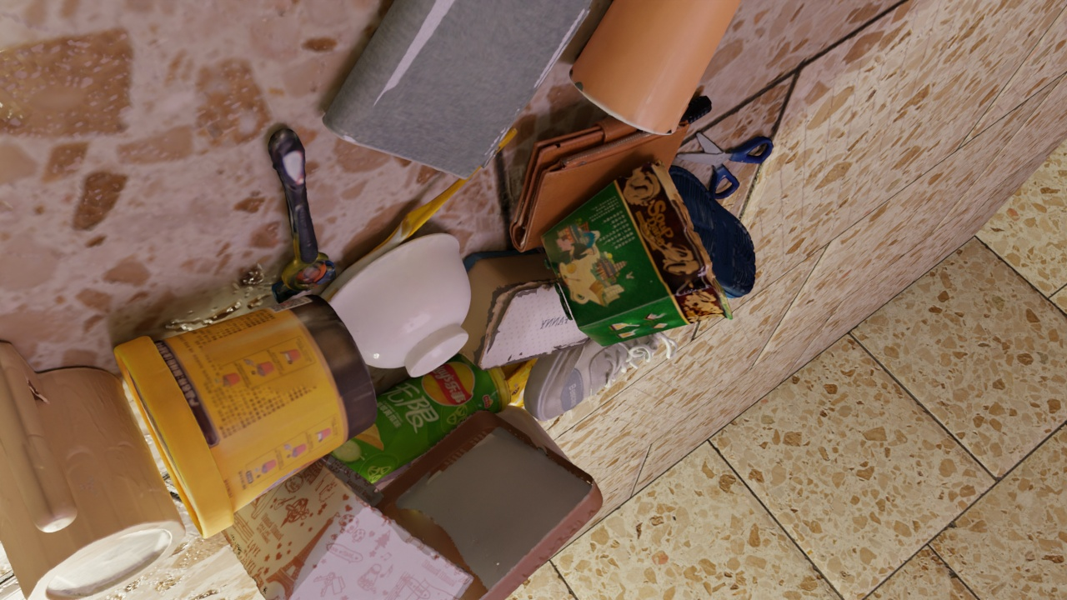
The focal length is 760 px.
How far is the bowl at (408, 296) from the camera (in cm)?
54.4
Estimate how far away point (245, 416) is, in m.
0.397
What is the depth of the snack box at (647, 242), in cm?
57.3
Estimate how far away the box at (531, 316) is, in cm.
66.6
